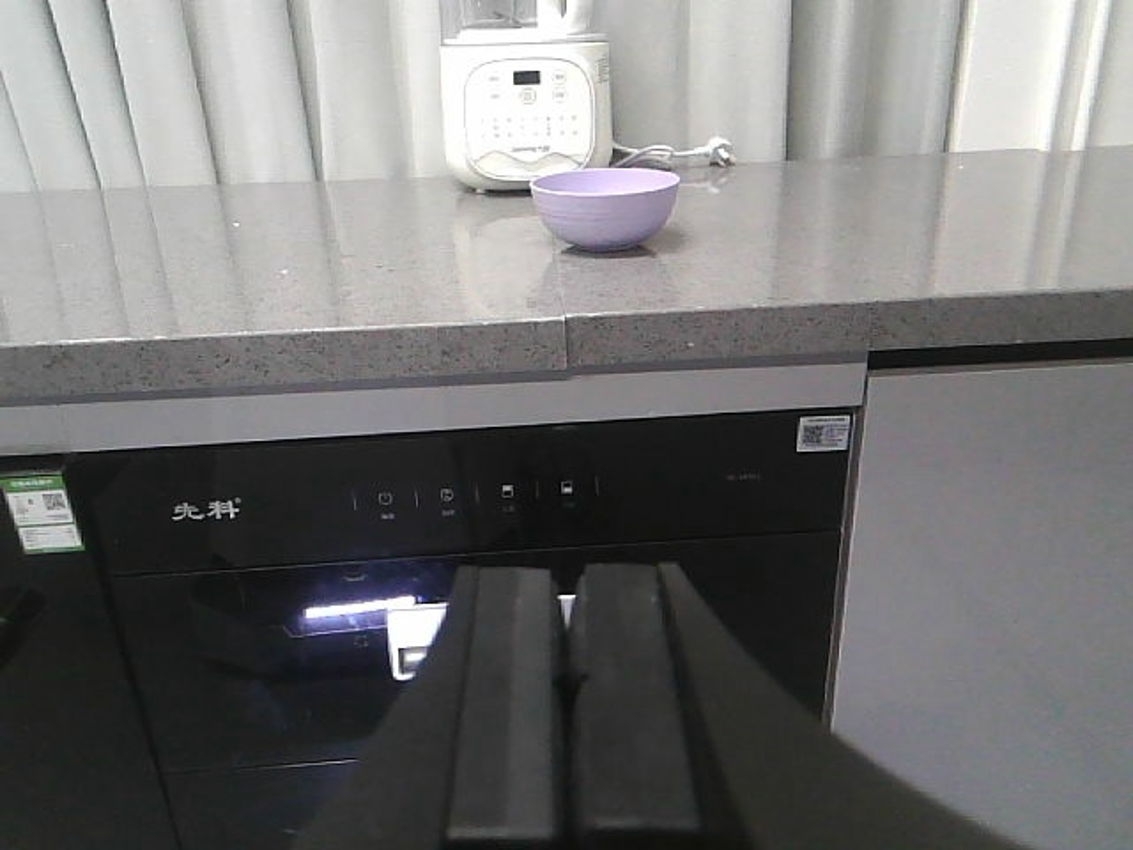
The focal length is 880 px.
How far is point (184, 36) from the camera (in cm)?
114.8
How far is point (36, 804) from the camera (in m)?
0.785
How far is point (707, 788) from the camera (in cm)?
7.4
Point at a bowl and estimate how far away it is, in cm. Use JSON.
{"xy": [595, 208], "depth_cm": 74.5}
